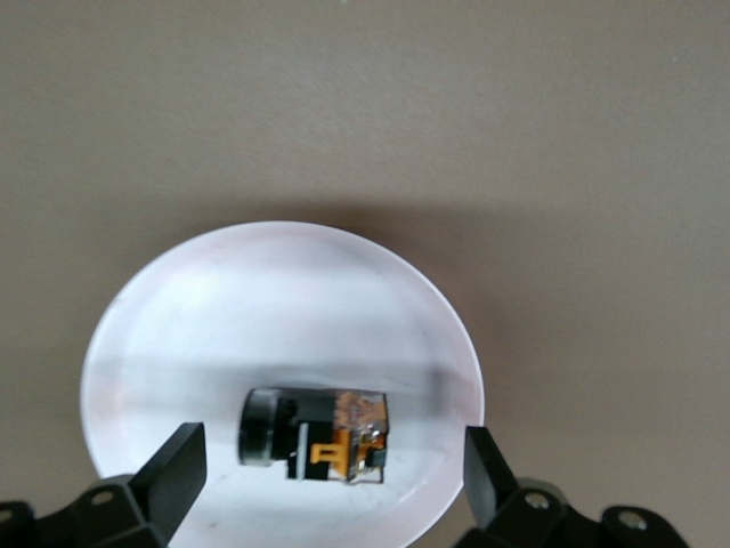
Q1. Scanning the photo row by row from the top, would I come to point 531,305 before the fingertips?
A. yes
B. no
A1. A

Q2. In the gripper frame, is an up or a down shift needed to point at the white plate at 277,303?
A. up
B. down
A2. A

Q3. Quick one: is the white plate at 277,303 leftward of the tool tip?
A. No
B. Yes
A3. B

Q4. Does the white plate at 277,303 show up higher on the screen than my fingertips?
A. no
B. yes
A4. B

